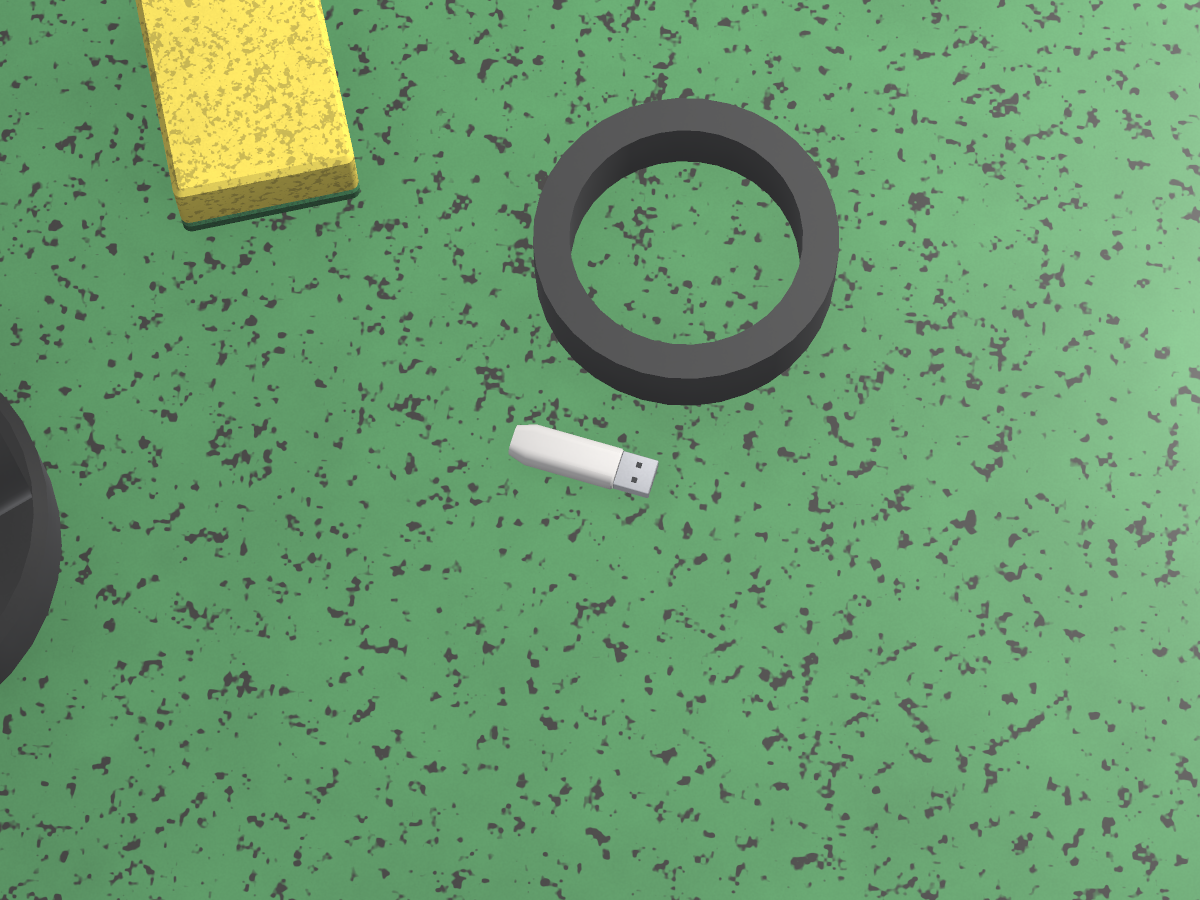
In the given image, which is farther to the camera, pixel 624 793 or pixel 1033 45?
pixel 1033 45

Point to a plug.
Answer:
(583,459)

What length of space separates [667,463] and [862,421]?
0.065m

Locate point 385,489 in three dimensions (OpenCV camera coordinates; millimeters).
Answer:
(-69, 13, 1124)

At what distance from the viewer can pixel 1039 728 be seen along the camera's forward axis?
109.5 centimetres

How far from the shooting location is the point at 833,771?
3.578ft

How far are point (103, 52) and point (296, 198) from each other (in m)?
0.091

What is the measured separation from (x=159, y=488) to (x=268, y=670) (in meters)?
0.072

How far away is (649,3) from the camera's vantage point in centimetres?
118.5

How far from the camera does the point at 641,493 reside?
1118 millimetres

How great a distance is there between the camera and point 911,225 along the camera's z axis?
3.790 feet

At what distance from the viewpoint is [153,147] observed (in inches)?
45.97

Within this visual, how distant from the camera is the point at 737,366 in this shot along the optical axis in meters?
1.112

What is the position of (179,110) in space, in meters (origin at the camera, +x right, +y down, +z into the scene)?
(-0.138, -0.111, 1.139)

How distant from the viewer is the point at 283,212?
115.7 cm

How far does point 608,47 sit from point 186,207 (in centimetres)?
15.5
